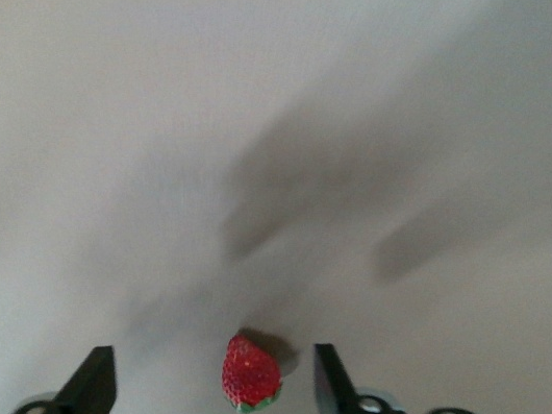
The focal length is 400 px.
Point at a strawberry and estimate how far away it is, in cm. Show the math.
Pixel: (251, 373)
Opposite edges: (251, 342), (251, 411)
Apparent span = 411 - 342 = 69 px
Real span ≈ 3.3 cm
Distance from the camera = focal length · real span / apparent span = 400 · 3.3 / 69 = 19.1 cm
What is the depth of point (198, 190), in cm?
19.7
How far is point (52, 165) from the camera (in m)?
0.209
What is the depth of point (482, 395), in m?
0.203
